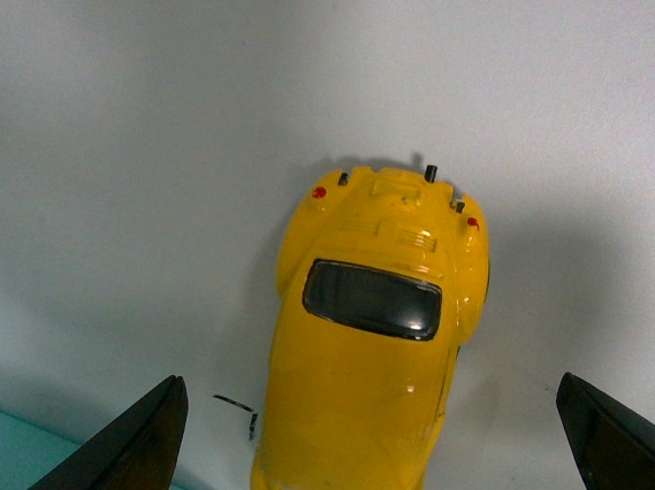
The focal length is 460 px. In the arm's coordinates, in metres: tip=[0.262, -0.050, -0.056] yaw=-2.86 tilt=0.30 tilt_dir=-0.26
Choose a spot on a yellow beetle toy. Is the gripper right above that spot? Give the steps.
Yellow beetle toy: at (371, 368)
Where the gripper would land: (363, 379)
Gap right in the picture ≈ 0.002 m
Gap up in the picture ≈ 0.012 m
Picture right, in the arm's axes = (cos(yaw), sin(yaw)) = (cos(-2.86), sin(-2.86)) = (-0.961, -0.278)
Picture up, in the arm's axes = (-sin(yaw), cos(yaw)) = (0.278, -0.961)
Move = gap right × picture right + gap up × picture up = 0.002 × (-0.961, -0.278) + 0.012 × (0.278, -0.961) = (0.001, -0.012) m
Target = tip + move = (0.262, -0.050) + (0.001, -0.012) = (0.263, -0.062) m
Length of the move = √(0.001² + (-0.012)²) = 0.012 m
Lined up (within 0.02 m)? 0.012 < 0.02, so yes
